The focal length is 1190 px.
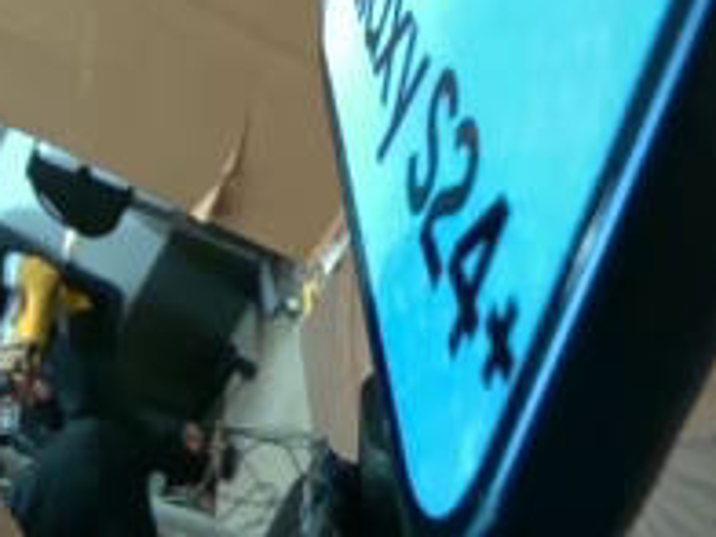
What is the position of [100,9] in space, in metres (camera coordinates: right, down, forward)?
(-0.176, -0.180, 0.814)

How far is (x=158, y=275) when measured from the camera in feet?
11.563

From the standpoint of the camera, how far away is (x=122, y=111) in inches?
33.21

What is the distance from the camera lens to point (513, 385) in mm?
64

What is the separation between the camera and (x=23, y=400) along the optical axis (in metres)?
2.905

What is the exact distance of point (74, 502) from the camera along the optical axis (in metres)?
1.774

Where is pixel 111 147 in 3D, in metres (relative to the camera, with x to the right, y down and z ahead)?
(-0.173, -0.088, 0.853)

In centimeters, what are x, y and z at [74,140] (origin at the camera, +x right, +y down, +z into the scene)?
(-19.8, -9.2, 84.6)

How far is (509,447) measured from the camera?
0.066m

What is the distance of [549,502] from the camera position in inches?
2.63

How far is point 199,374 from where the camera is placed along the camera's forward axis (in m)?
3.531

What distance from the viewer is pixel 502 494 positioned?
67 millimetres
